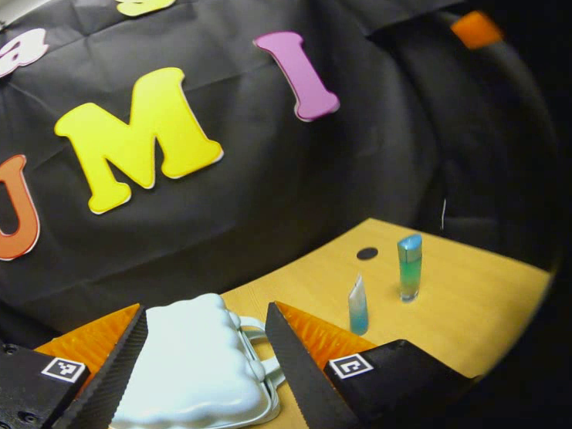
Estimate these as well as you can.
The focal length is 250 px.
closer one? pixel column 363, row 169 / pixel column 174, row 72 Pixel column 174, row 72.
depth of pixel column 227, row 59 18.8 inches.
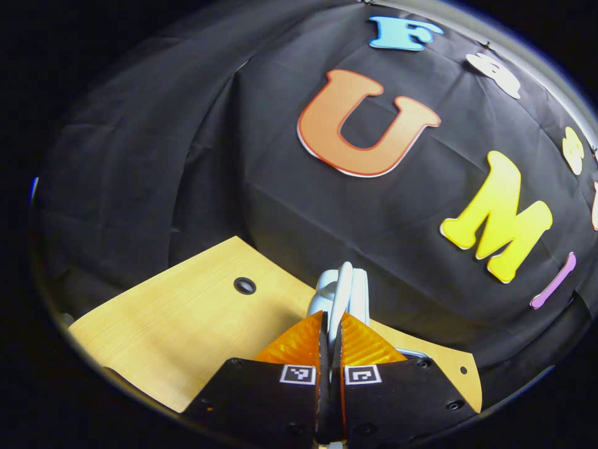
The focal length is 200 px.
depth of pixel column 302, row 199 18.1 inches.
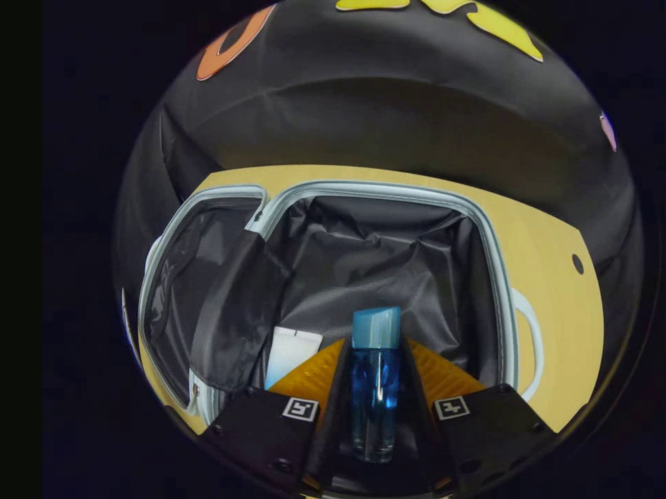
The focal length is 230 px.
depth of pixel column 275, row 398 2.8 inches.
